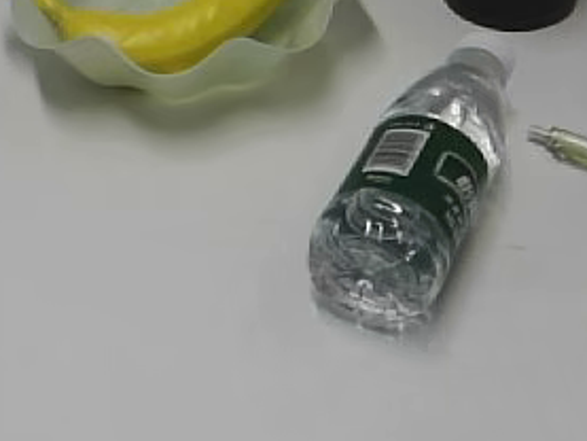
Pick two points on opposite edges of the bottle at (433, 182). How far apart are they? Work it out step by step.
Actual size ≈ 5.6 cm
Edges: (363, 149), (480, 205)
Apparent size = √((480 - 363)² + (205 - 149)²) = 130 px
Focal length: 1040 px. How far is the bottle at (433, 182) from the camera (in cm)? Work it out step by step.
Depth = focal length · actual size / apparent size = 1040 · 5.6 / 130 = 44.8 cm
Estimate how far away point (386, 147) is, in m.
0.45
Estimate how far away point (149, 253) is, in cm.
48.9
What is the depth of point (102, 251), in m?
0.49
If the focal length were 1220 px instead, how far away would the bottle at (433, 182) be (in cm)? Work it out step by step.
Depth = focal length · actual size / apparent size = 1220 · 5.6 / 130 = 52.6 cm
